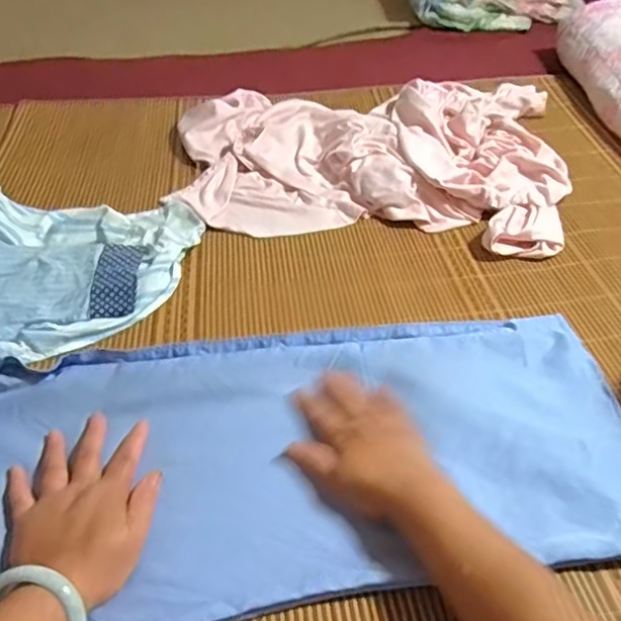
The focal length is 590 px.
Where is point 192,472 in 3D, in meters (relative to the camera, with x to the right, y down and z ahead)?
(-0.102, 0.144, 0.527)

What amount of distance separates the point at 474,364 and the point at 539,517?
17.3cm

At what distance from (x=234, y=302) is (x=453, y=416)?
0.979 ft

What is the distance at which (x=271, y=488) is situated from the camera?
51.3 cm

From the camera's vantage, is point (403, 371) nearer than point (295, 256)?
Yes

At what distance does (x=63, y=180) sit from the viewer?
916 millimetres

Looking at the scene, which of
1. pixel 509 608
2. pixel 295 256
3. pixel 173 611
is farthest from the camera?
pixel 295 256

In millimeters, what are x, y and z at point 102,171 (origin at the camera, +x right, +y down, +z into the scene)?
(-312, -210, 935)

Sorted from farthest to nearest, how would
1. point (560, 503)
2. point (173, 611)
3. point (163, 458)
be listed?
1. point (163, 458)
2. point (560, 503)
3. point (173, 611)

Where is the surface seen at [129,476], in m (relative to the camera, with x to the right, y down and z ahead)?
(-0.152, 0.143, 0.514)

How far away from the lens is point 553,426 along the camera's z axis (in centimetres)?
53.9

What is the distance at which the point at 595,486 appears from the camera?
489mm

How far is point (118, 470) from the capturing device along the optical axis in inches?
20.42

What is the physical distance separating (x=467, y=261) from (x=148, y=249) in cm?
40.2

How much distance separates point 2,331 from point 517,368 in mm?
531

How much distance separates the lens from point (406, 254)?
0.776m

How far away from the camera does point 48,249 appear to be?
74.6 centimetres

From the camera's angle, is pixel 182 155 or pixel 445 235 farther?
pixel 182 155

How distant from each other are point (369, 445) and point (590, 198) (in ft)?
1.939

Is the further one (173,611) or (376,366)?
(376,366)

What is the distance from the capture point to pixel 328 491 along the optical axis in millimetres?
490

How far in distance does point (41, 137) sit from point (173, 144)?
211mm

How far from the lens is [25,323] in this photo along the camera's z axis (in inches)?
25.62
